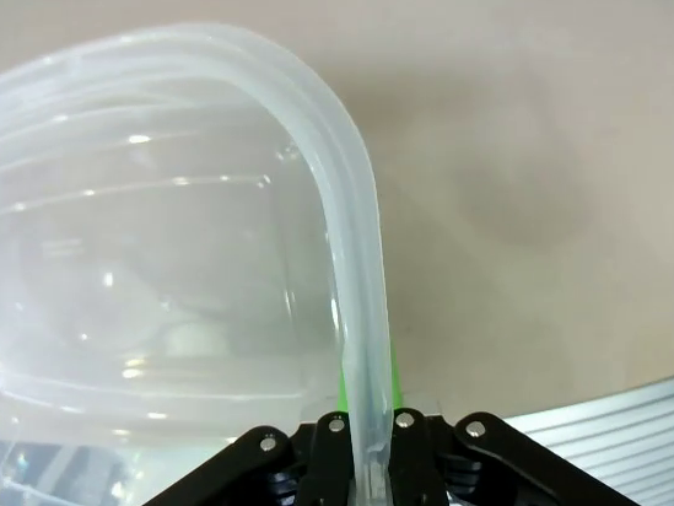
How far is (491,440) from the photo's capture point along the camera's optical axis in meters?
0.096

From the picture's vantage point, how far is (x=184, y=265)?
0.185 metres

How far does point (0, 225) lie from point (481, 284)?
0.806 feet

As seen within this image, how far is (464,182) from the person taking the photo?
0.182 meters

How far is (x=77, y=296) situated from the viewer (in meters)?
0.196

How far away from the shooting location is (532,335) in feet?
0.683

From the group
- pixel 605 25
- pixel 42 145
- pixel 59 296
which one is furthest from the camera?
pixel 59 296

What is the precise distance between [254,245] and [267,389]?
7.0 cm

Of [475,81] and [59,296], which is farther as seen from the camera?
[59,296]

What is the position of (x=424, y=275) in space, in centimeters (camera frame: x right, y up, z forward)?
(4.0, -1.0, 20.1)

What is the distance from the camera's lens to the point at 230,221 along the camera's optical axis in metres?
0.179

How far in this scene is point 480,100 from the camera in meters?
0.168

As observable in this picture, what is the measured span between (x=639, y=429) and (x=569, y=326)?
0.346 meters

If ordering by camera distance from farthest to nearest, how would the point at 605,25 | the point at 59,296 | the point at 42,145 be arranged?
the point at 59,296 → the point at 42,145 → the point at 605,25

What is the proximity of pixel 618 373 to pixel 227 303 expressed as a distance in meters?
0.213

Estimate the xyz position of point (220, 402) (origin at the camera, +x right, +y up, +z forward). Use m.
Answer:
(-0.058, -0.073, 0.206)

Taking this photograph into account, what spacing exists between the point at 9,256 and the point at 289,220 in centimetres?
15.6

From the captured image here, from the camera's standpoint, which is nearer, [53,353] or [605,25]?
[605,25]

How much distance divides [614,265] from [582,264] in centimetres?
1.9

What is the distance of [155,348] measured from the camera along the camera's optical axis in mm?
200

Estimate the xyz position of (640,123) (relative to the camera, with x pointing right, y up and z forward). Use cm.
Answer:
(13.4, 6.0, 16.1)

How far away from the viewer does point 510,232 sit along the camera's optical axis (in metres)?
0.189

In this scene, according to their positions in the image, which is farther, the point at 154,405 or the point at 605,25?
the point at 154,405
